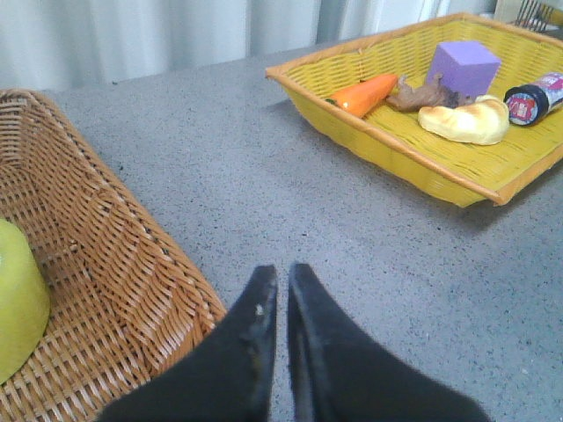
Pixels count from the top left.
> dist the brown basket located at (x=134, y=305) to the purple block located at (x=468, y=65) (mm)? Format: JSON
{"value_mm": 469}
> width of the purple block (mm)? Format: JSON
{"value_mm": 81}
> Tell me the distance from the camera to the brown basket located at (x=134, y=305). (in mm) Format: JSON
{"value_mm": 271}
